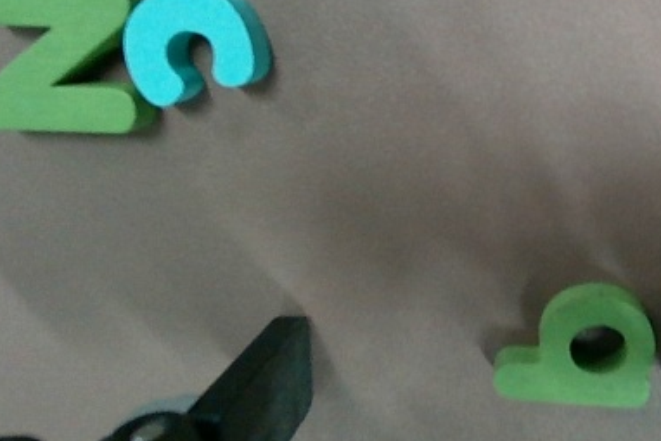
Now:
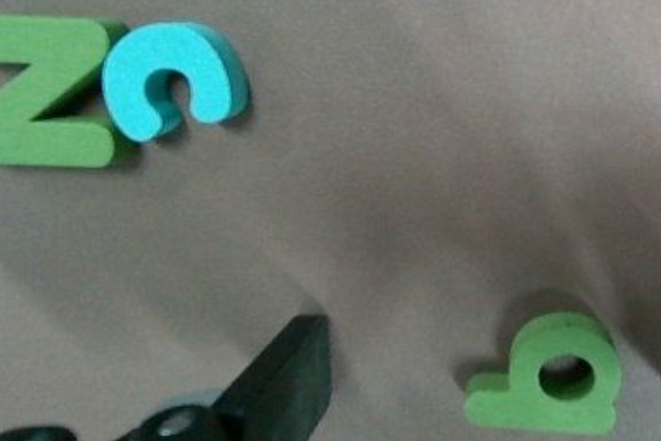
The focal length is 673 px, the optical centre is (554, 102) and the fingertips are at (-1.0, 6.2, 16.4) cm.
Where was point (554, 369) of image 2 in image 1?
[586, 341]
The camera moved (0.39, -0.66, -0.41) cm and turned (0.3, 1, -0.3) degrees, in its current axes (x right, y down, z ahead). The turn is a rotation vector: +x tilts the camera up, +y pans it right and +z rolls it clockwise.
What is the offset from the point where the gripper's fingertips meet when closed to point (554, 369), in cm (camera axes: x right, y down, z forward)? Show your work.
In image 1: (586, 341)
Lens distortion: small
With the camera's turn undone = (586, 341) rotated by (-0.3, -1, 0.3) degrees = (573, 345)
Disparity in y = 345 - 369 = -24 px
Pixels from centre = 345 - 102 = 243 px
Depth = (focal length × move down - pixels from centre × move ahead) / disparity = (673 × (-0.66) - 243 × (-0.41)) / (-24) = (-444.18 - (-99.63)) / (-24) = -344.55 / (-24) = 14.4 cm
Right of the camera = (x - centre x) × depth / focal length = (554 - 554) × 14.4 / 673 = 0.0 cm
Down from the camera = (y - centre y) × depth / focal length = (369 - 102) × 14.4 / 673 = 5.7 cm
From the fingertips = (right, down, depth) - fingertips = (0.0, 5.7, 14.4) - (-1.0, 6.2, 16.4) = (1.0, -0.5, -2.0) cm
Would the fingertips close on that exact spot? yes
